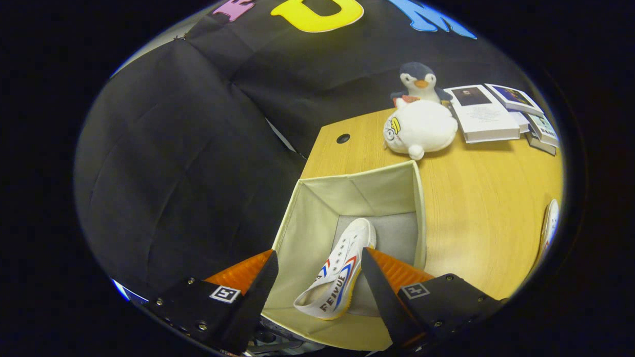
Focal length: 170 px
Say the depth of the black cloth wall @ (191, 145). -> About 55.9 centimetres from the camera.
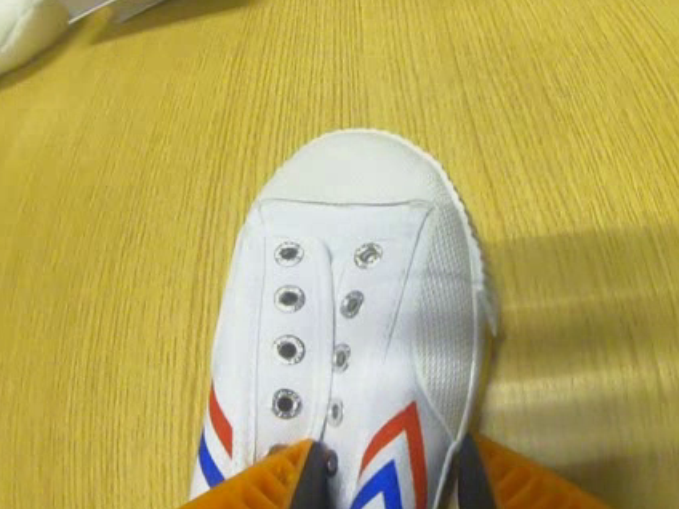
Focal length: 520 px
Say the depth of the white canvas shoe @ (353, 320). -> About 14.7 centimetres from the camera.
